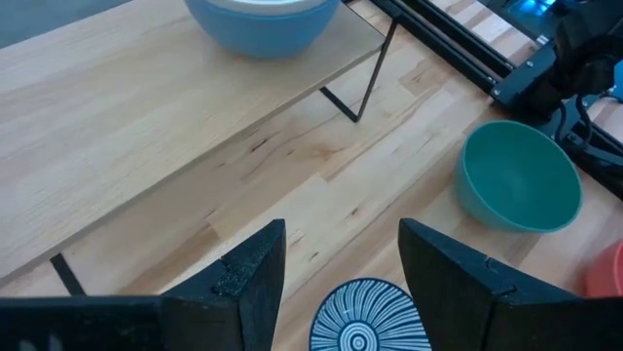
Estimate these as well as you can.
[request] If the robot turns its camera a little to the right, does the red bowl located at (604, 273) move toward the middle of the view?
A) yes B) no
[reply] A) yes
[request] Splitting the photo down the middle, which half would be safe to throw away if the part of the red bowl located at (604, 273) is needed, left or right?
A) left B) right
[reply] A) left
